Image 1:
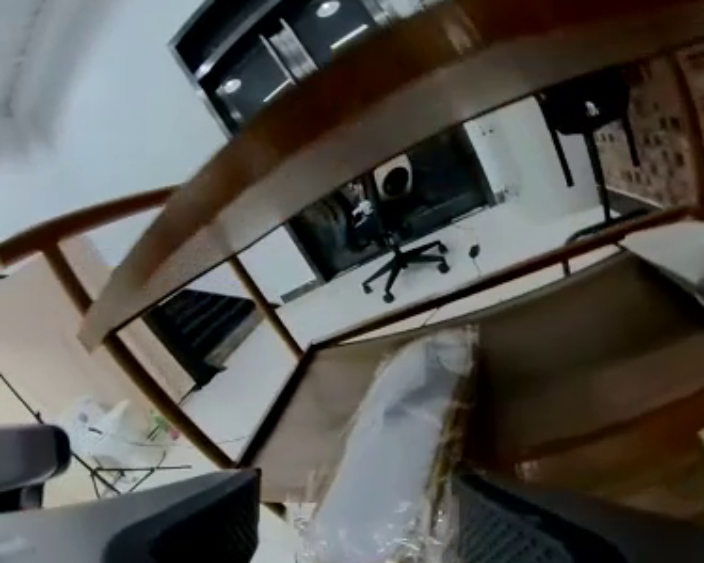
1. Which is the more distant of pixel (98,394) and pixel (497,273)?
Pixel (98,394)
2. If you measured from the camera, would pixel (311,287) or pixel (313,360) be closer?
Pixel (313,360)
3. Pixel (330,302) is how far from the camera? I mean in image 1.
2.50 metres
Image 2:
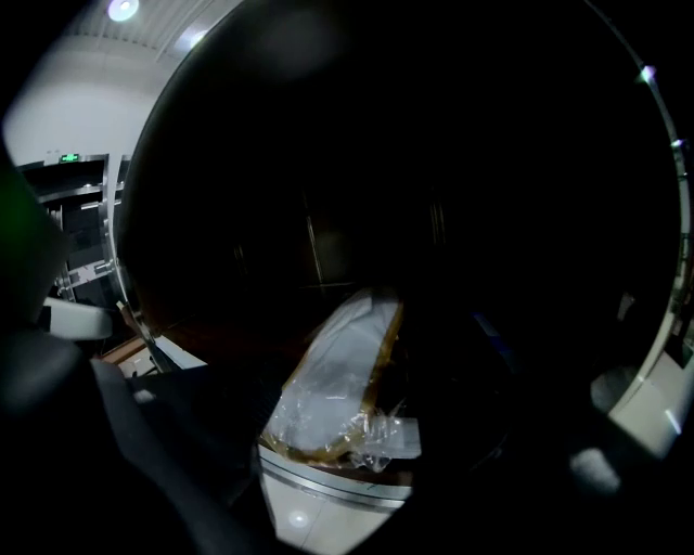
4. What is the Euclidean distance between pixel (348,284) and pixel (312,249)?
0.16 metres
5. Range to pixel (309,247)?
0.51 metres
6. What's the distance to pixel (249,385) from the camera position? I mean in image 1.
1.91 metres
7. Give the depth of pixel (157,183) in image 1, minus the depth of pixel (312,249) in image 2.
2.62 metres
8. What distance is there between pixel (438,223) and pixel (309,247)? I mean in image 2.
0.38 metres
